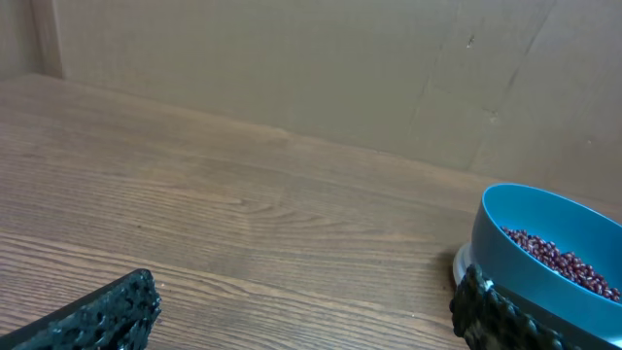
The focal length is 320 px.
Straight-line range from the fingertips to the blue bowl seen at <521, 207>: 369 mm.
